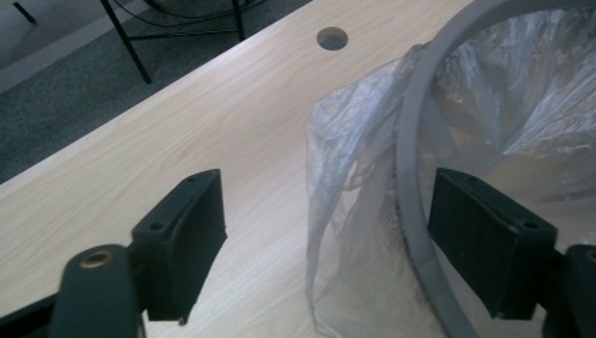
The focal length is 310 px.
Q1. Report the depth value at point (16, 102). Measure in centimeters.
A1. 126.0 centimeters.

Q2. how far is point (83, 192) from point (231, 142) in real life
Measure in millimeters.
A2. 196 millimeters.

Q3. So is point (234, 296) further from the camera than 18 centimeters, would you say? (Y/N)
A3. Y.

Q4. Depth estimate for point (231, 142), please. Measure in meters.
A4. 0.412 meters.

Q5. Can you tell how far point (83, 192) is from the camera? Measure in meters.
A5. 0.386 meters.

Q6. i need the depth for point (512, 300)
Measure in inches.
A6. 2.8 inches.

